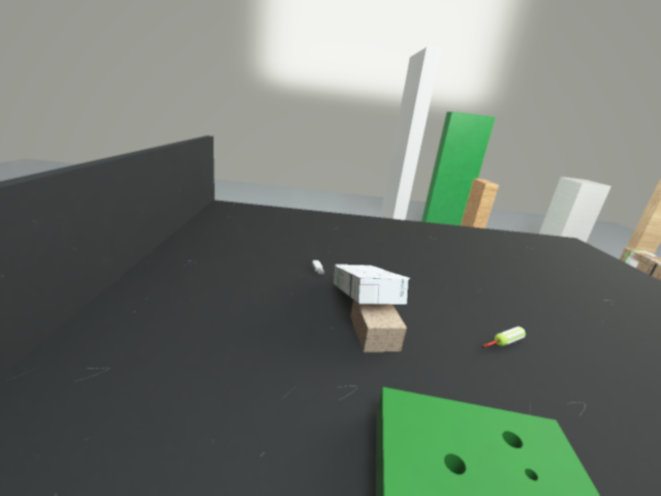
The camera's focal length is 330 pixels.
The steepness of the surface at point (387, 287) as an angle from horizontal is 69 degrees.
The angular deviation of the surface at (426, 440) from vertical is 90 degrees.
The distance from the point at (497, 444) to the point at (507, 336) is 0.253 meters.
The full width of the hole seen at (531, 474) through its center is 0.011 meters.
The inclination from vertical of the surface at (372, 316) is 90 degrees.
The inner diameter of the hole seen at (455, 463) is 0.020 meters.
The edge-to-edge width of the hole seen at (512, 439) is 0.019 meters.
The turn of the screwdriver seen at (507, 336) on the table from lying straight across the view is 30 degrees.
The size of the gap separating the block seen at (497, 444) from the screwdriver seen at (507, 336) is 0.155 meters.
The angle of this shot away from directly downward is 67 degrees.
